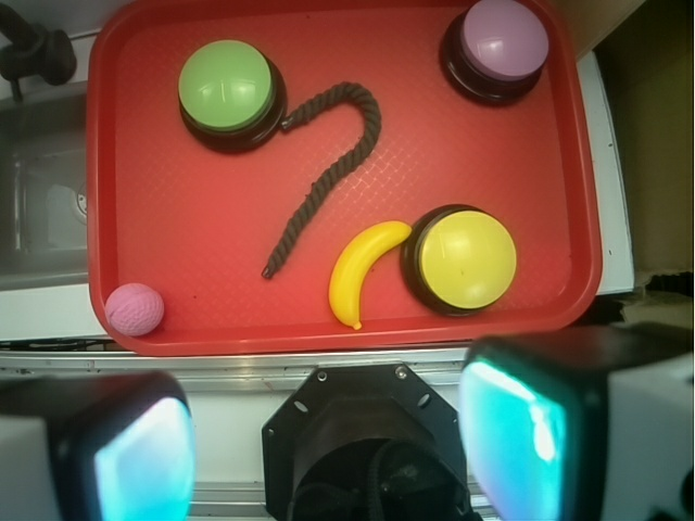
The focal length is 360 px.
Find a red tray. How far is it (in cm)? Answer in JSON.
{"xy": [163, 205], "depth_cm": 28.5}
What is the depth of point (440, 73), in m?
0.297
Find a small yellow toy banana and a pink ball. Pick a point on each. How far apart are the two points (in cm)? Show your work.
Small yellow toy banana: pixel (361, 272), depth ≈ 26.9 cm
Pink ball: pixel (134, 308), depth ≈ 25.0 cm
Difference in the image plane ≈ 16.4 cm
Depth difference = 26.9 - 25.0 = 1.9 cm
Straight-line distance = √(difference in the image plane² + depth difference²) = √(16.4² + 1.9²) = 16.5 cm
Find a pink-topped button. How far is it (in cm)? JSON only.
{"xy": [501, 46], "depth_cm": 26.6}
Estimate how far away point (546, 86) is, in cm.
30.1
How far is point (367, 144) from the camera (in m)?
0.286
